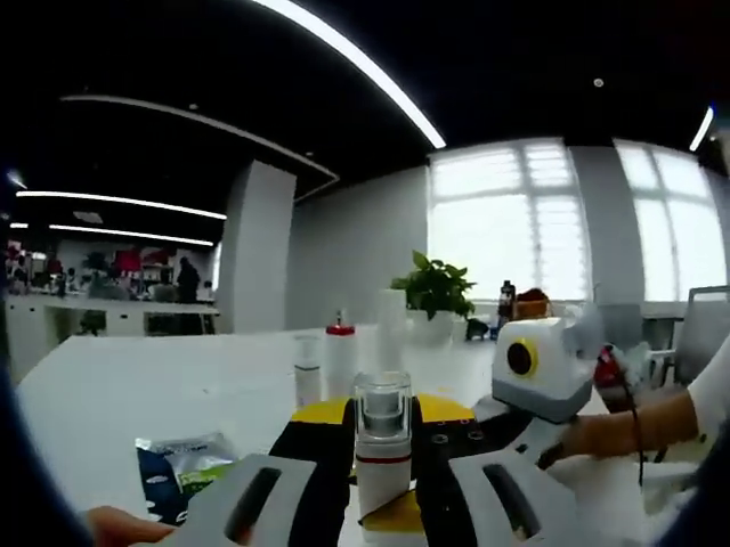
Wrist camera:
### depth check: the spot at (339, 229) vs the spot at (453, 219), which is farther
spot at (339, 229)

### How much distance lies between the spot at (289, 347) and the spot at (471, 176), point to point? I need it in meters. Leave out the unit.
2.58

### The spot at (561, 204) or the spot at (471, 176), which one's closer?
spot at (561, 204)

